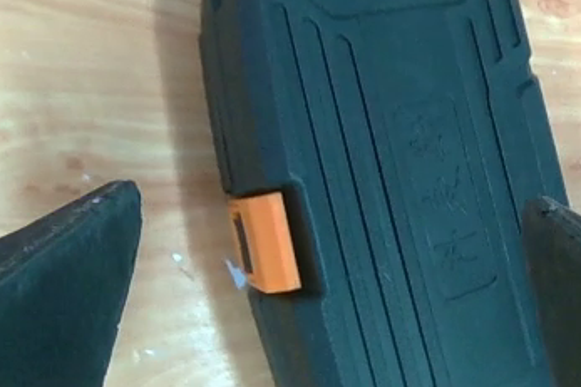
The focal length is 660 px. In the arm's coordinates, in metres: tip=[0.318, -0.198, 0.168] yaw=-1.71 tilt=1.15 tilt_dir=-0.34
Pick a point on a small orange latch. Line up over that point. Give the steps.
Small orange latch: pixel (260, 218)
Where the gripper would land: (188, 239)
Error right in the picture ≈ 0.014 m
Error up in the picture ≈ 0.005 m
Picture right, in the arm's axes = (cos(yaw), sin(yaw)) = (cos(-1.71), sin(-1.71)) = (-0.139, -0.990)
Picture up, in the arm's axes = (-sin(yaw), cos(yaw)) = (0.990, -0.139)
Move = error right × picture right + error up × picture up = 0.014 × (-0.139, -0.990) + 0.005 × (0.990, -0.139) = (0.003, -0.015) m
Target = tip + move = (0.318, -0.198) + (0.003, -0.015) = (0.321, -0.213) m
Length of the move = √(0.003² + (-0.015)²) = 0.015 m
Lined up before the move (within 0.02 m)? 0.015 < 0.02, so yes
